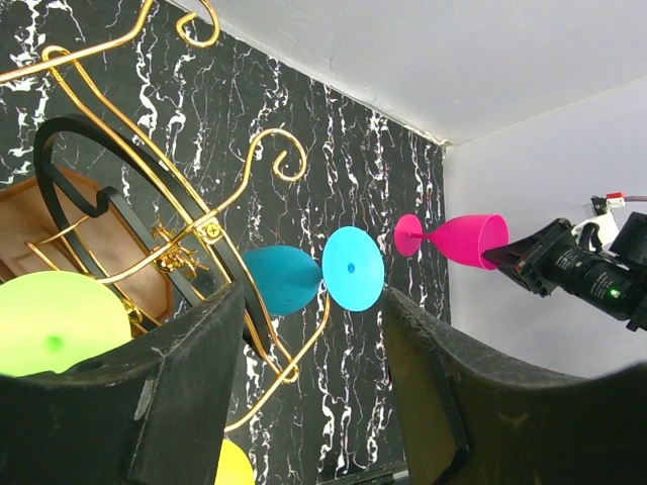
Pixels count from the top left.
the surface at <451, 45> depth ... 70.1 centimetres
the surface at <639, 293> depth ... 43.7 centimetres
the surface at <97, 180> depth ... 47.5 centimetres
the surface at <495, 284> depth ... 88.3 centimetres
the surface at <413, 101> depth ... 86.6 centimetres
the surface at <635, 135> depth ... 73.9 centimetres
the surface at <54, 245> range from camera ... 41.6 centimetres
